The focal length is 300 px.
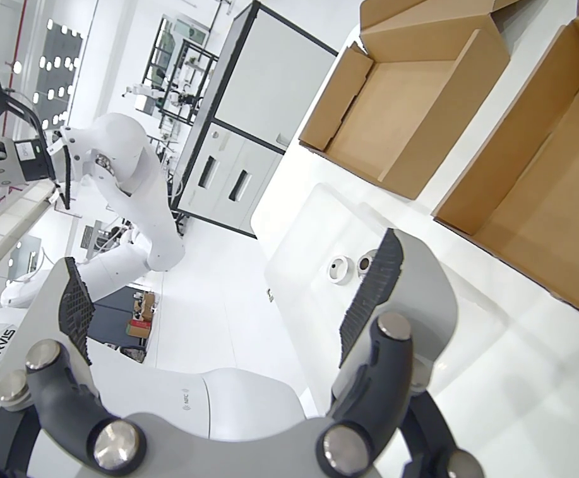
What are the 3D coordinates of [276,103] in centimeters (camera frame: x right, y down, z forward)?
(-5.5, -48.0, 108.0)

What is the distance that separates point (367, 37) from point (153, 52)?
5752 mm

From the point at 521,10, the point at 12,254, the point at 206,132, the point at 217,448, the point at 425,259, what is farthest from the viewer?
the point at 12,254

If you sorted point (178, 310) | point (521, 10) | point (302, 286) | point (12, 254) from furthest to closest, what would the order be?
point (12, 254) > point (178, 310) > point (302, 286) > point (521, 10)

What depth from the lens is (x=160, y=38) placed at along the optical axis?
16.249ft

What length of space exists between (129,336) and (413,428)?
18.457ft

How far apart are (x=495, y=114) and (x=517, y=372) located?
297 mm

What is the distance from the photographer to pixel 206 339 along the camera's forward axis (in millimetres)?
3085

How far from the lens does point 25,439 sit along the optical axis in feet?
0.207

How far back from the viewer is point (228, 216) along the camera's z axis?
49.38 inches

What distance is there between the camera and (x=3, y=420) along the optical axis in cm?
5.8

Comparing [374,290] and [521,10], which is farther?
[521,10]

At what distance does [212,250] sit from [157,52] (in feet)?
12.836

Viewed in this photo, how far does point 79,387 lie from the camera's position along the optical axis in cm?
6.0

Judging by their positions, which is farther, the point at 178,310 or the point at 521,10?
the point at 178,310

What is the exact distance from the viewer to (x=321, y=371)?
0.397 meters

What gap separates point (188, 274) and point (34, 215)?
3566 mm

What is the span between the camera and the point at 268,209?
0.900 metres

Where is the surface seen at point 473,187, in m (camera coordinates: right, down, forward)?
(0.189, -0.053, 0.344)

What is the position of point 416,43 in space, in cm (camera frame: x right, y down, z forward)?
(20.3, -31.5, 51.5)

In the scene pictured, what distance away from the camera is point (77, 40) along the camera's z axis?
4670 millimetres

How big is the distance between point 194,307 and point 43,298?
3905mm
